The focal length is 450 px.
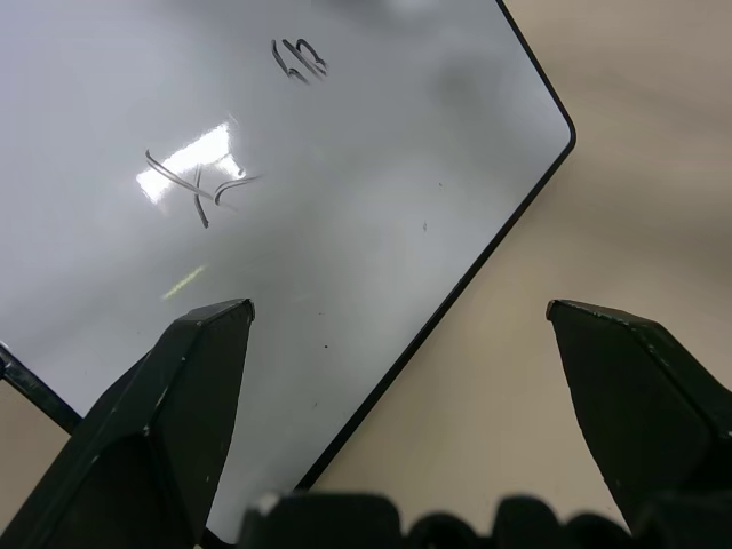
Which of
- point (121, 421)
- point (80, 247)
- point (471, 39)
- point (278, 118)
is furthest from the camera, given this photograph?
point (471, 39)

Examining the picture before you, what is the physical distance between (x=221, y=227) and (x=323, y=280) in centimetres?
4.2

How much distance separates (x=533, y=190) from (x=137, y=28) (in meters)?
0.199

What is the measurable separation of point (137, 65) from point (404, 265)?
0.122 metres

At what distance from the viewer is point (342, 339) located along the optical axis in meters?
0.174

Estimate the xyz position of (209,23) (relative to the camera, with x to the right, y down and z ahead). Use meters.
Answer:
(-0.056, -0.092, 0.161)

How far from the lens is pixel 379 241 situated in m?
0.189

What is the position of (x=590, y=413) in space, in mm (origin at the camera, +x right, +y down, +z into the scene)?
(43, 26, 86)

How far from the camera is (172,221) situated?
0.147 m

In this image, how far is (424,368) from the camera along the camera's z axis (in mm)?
194

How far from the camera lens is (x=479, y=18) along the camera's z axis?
9.24 inches

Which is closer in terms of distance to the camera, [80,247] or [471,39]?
[80,247]

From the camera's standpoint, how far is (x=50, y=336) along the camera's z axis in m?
0.126

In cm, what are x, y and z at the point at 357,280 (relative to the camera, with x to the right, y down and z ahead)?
(-0.3, 0.1, 18.1)

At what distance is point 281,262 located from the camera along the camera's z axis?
0.542 ft

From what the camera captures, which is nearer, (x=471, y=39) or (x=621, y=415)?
(x=621, y=415)

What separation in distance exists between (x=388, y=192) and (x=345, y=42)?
0.217 feet

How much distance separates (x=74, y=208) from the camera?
0.133m

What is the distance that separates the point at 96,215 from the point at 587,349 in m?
0.138

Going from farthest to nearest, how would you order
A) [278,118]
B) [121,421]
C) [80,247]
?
[278,118] → [80,247] → [121,421]

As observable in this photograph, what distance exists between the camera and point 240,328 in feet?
0.318

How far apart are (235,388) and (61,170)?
9.3 cm

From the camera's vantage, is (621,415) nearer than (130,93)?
Yes
